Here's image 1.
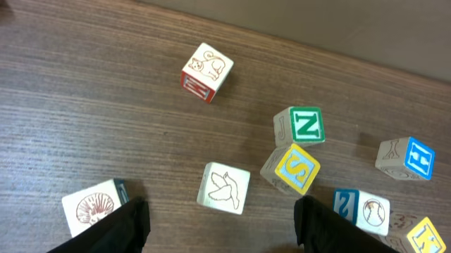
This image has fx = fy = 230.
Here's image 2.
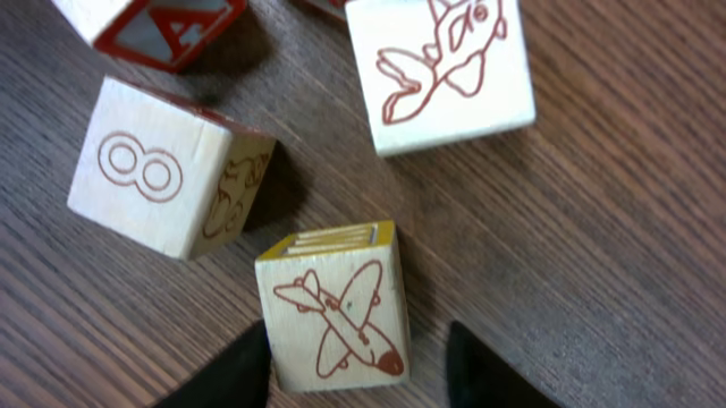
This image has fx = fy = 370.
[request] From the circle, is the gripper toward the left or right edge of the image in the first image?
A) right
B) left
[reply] B) left
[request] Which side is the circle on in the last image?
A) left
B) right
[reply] A) left
